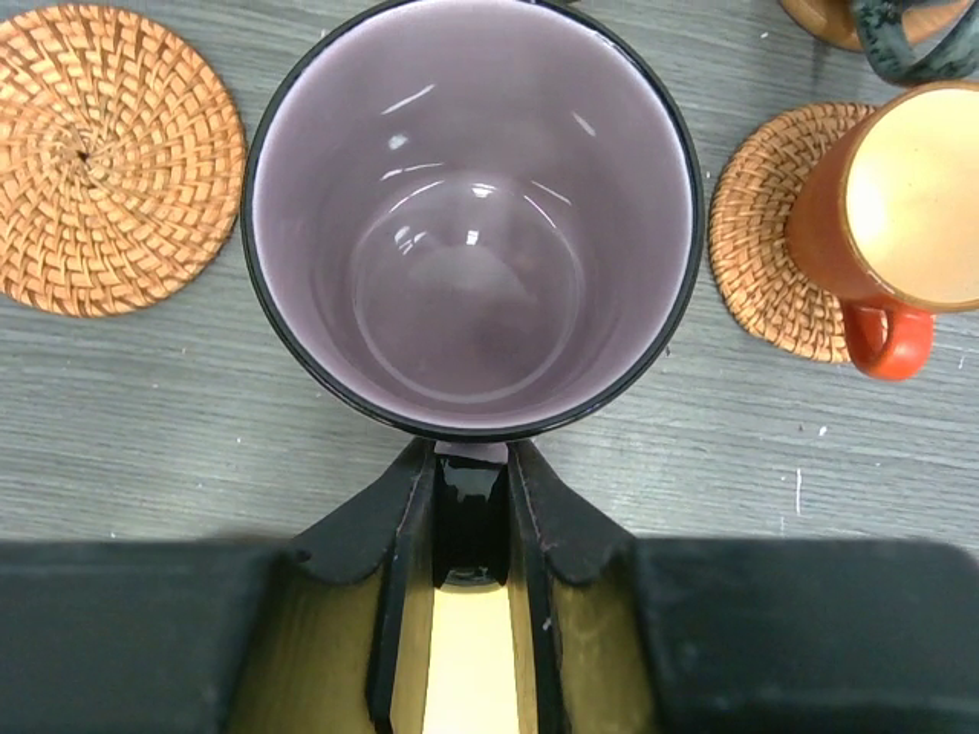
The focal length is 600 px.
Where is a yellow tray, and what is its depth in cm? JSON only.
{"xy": [467, 673], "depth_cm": 22.1}
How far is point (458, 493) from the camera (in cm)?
12.2
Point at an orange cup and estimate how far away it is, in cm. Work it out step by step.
Location: (903, 199)
Edge pixels: (882, 107), (882, 378)
Apparent size = 378 − 107 = 271 px
True size ≈ 7.8 cm
Depth = focal length × true size ÷ apparent size = 600 × 7.8 ÷ 271 = 17.3 cm
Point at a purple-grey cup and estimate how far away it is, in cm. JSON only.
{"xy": [467, 230], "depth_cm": 15.8}
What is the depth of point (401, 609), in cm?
6.6
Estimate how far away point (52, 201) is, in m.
0.205
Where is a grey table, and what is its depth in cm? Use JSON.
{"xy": [153, 413], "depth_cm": 21.4}
